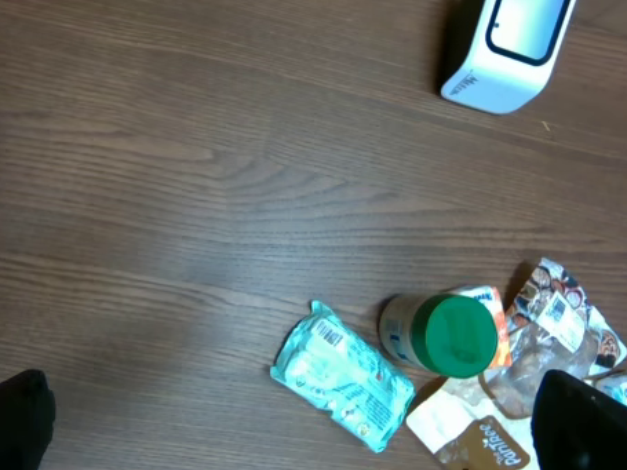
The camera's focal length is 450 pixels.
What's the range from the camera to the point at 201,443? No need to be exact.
Roughly 38 centimeters.

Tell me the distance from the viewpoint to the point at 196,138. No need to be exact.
Its depth is about 40 centimeters.

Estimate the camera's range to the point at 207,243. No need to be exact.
40 centimeters.

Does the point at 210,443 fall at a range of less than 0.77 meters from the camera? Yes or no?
yes

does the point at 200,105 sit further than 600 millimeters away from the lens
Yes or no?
no

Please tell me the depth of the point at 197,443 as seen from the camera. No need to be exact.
About 37 centimeters from the camera.

